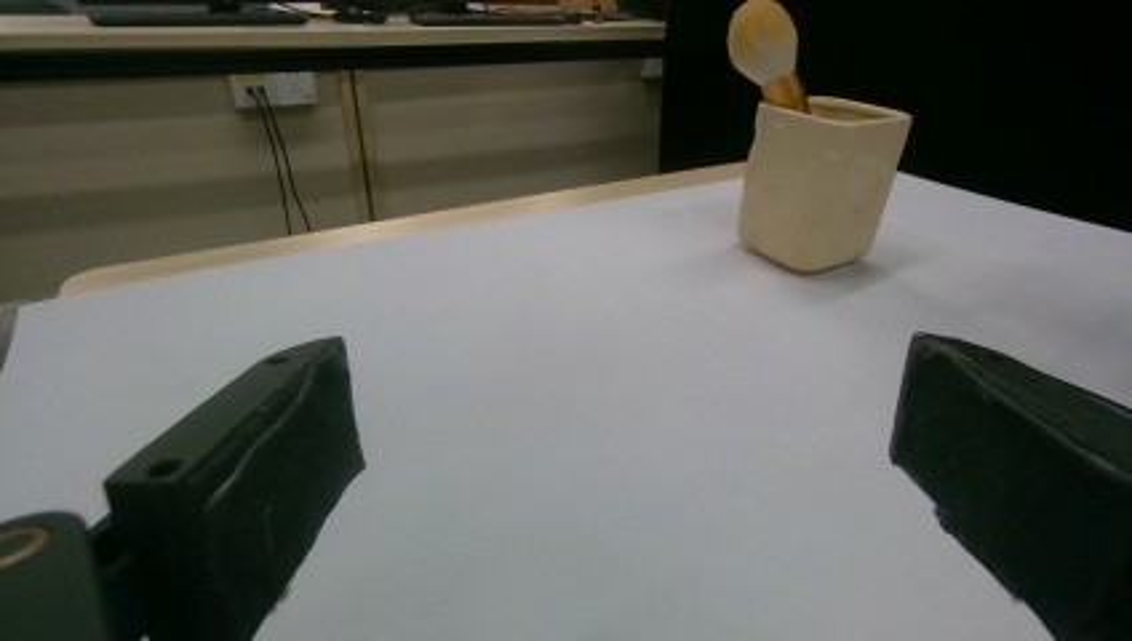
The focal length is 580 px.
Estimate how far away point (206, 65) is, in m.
0.91
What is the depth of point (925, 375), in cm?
8.5
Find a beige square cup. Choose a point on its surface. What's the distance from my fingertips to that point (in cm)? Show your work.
Where the fingertips would meet: at (616, 359), depth ≈ 11.4 cm
Beige square cup: at (823, 161), depth ≈ 37.6 cm
Ahead = object depth - fingertip depth = 37.6 - 11.4 = 26.2 cm
Right of the fingertips ≈ 15.7 cm
Down from the fingertips ≈ -11.2 cm
Straight-line distance = √(ahead² + right² + down²) = √(26.2² + 15.7² + (-11.2)²) = 32.5 cm
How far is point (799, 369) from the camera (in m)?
0.32
